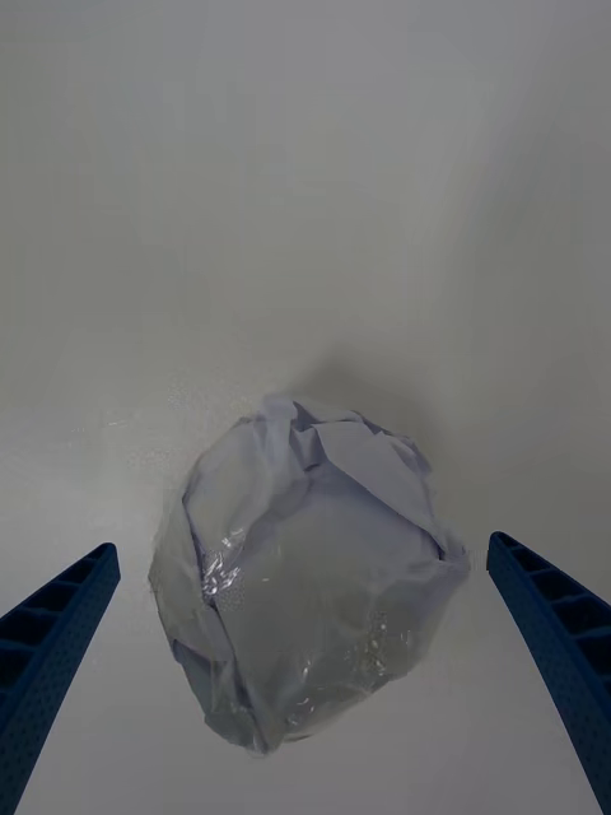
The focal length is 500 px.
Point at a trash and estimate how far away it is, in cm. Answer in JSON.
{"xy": [312, 573], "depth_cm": 10.5}
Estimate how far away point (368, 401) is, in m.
0.163
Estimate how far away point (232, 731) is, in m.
0.104
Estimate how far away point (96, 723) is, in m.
0.171
